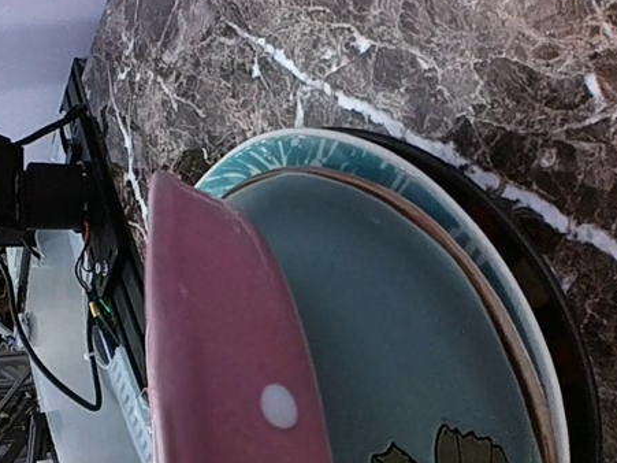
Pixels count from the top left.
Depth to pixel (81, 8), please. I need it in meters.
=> 0.454 m
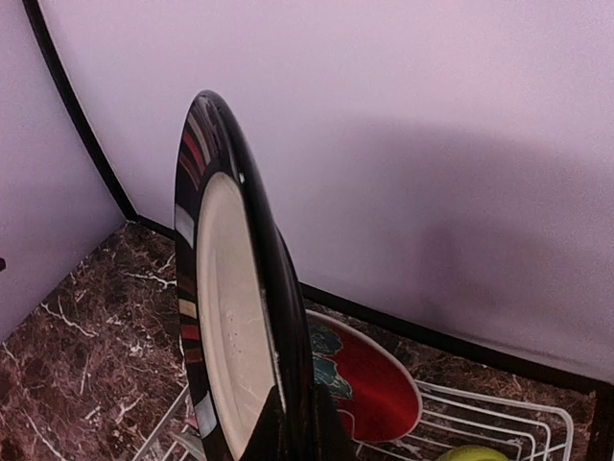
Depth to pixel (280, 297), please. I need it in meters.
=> 0.078 m
